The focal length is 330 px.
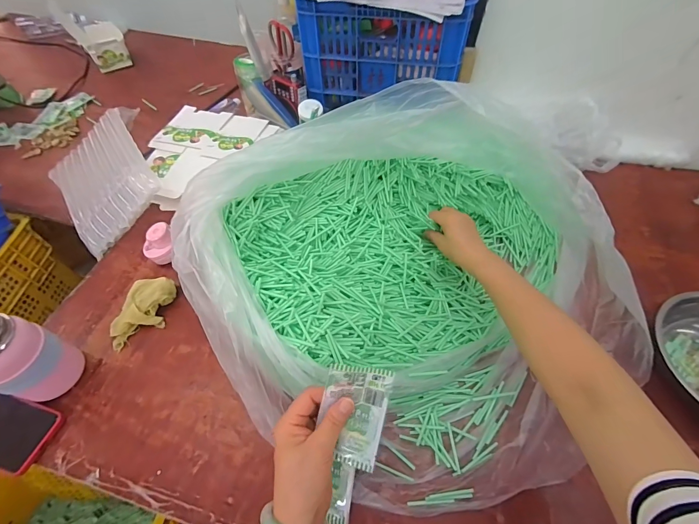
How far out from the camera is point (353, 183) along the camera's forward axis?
572 mm

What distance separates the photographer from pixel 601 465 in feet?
1.054

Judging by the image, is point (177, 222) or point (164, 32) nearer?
point (177, 222)

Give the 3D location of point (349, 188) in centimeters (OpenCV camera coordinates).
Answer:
(0.0, -12.8, 56.6)

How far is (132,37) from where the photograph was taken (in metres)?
1.332

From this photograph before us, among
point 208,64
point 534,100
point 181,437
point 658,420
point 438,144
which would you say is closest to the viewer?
point 658,420

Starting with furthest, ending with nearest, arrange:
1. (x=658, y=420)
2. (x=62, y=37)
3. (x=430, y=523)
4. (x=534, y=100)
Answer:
(x=62, y=37)
(x=534, y=100)
(x=430, y=523)
(x=658, y=420)

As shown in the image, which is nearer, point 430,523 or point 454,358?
point 430,523

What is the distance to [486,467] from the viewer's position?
0.418 meters

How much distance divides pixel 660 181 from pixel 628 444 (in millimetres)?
681

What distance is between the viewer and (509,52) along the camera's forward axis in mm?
782

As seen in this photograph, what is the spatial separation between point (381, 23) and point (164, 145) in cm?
53.0

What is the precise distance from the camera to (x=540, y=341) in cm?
39.5

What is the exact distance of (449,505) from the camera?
388 millimetres

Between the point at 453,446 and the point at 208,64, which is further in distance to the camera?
the point at 208,64

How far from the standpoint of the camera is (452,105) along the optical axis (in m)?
0.446

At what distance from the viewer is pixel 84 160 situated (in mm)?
677

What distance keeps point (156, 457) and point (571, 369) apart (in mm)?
523

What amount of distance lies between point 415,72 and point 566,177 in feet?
1.386

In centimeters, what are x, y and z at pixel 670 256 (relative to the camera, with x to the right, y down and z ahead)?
(61.0, -1.1, 62.3)

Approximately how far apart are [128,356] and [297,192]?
0.370 metres

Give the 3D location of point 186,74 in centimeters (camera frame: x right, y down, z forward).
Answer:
(-57.6, -66.2, 115.2)

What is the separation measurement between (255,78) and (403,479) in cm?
83.7
